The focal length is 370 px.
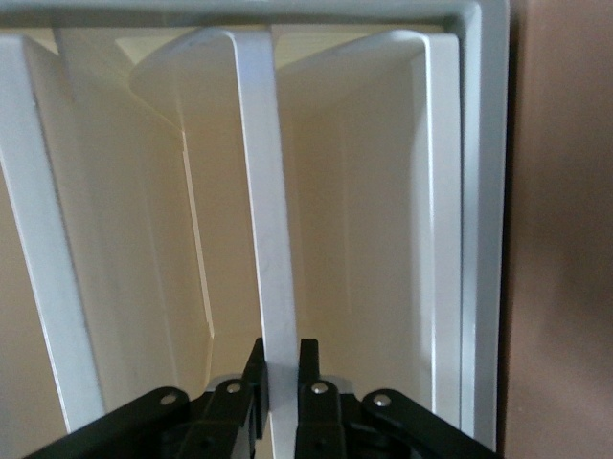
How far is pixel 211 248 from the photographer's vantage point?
43.4 centimetres

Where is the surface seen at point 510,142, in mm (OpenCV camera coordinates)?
(75, -34, 138)

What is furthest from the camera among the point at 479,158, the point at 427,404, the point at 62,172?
the point at 427,404

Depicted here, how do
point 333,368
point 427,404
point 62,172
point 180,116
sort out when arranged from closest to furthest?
point 62,172 < point 427,404 < point 180,116 < point 333,368

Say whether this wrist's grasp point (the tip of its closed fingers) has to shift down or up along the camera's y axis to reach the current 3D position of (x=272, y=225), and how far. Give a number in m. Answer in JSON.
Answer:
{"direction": "up", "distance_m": 0.065}

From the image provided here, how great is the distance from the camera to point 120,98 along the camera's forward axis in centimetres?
17.6

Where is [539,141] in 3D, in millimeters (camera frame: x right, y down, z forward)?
(78, -32, 125)

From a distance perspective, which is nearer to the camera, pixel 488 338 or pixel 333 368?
pixel 488 338

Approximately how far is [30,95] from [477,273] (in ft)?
0.514

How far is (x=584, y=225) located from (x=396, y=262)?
11.7cm

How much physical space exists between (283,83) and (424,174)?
0.313 feet

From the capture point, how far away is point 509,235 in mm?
143

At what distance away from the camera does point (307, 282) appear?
416 mm

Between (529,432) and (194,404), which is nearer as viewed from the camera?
(194,404)

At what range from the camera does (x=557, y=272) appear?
0.402 ft

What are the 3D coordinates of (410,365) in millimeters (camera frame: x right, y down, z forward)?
(51, 67, 187)

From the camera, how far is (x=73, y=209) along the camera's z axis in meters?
0.116

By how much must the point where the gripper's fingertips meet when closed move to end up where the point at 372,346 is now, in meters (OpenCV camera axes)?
(0.055, 0.018, 0.099)

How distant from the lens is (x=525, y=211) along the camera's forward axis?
134 millimetres

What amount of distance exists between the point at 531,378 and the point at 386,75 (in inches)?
5.81

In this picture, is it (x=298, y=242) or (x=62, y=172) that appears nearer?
(x=62, y=172)

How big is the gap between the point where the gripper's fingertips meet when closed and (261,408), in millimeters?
36

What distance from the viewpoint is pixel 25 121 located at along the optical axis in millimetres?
102

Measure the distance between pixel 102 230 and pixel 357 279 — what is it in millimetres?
193

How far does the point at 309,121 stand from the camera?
0.295 meters

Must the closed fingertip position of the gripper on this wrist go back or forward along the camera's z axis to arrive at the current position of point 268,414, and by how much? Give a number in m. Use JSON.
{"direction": "back", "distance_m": 0.024}

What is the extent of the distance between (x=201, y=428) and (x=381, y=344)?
0.562 ft
